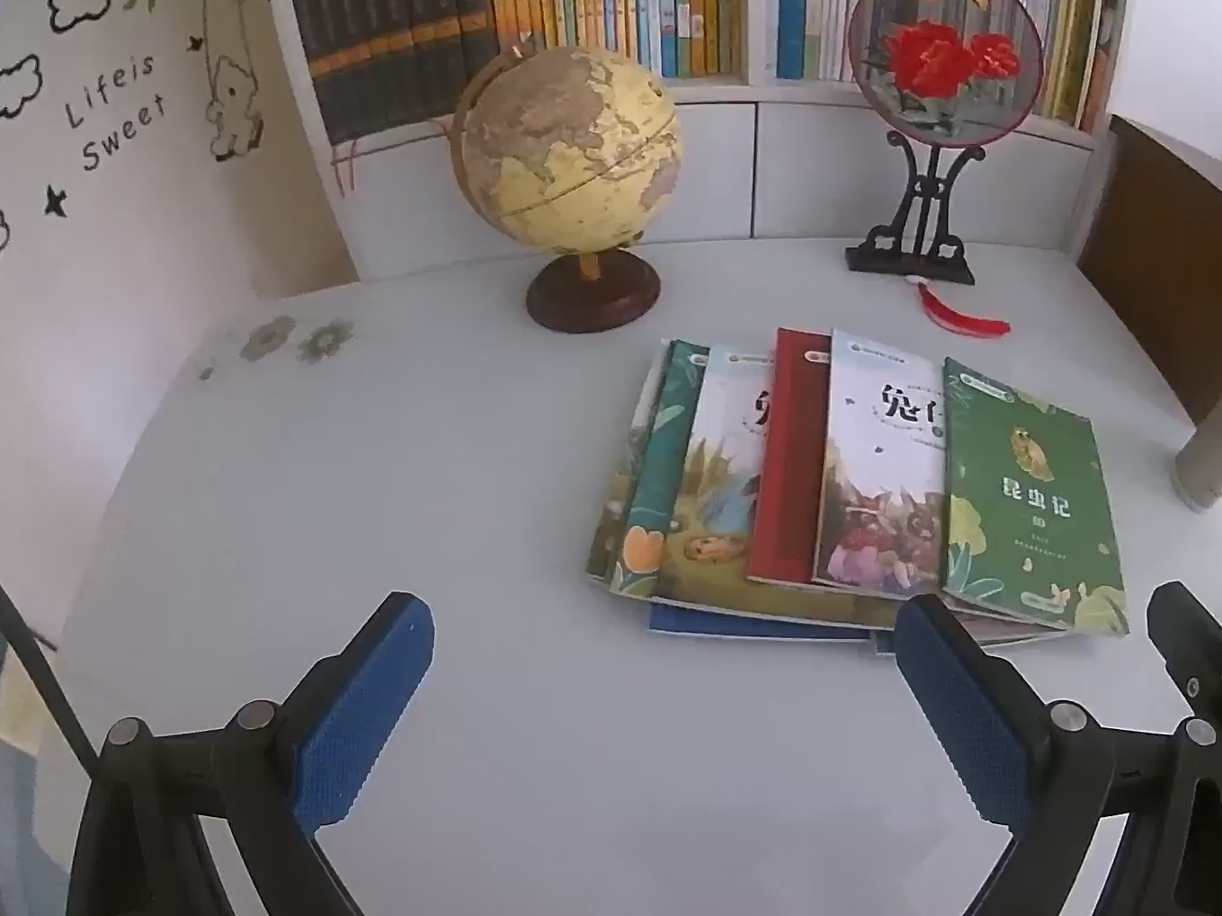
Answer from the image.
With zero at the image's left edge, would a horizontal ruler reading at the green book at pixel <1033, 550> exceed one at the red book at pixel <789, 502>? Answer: yes
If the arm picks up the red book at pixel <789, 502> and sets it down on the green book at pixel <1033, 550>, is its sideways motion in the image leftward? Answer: no
